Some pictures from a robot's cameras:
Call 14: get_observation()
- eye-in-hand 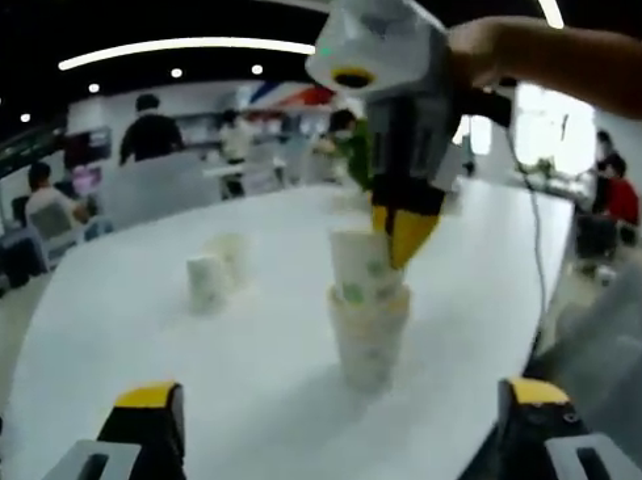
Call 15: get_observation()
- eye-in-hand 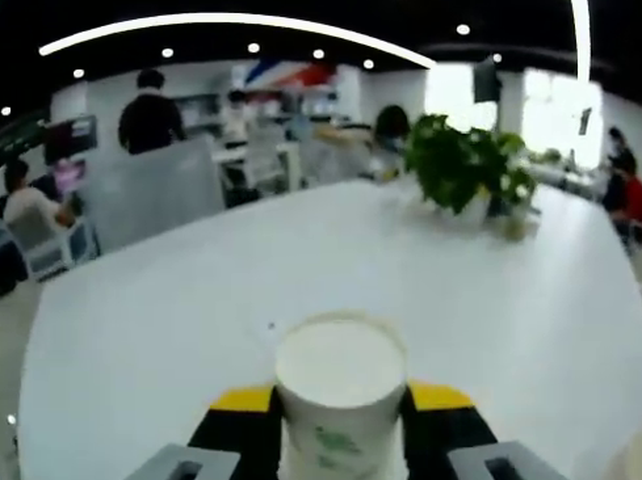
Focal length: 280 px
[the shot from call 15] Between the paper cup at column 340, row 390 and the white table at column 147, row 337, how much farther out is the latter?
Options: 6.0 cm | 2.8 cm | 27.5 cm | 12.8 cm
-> 27.5 cm
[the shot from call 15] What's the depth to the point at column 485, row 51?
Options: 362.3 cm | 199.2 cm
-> 362.3 cm
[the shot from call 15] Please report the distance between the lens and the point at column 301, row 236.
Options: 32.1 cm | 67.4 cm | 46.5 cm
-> 67.4 cm
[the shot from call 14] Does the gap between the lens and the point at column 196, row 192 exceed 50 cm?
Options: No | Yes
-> Yes
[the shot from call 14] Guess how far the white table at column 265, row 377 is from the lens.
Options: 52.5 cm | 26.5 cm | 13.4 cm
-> 26.5 cm
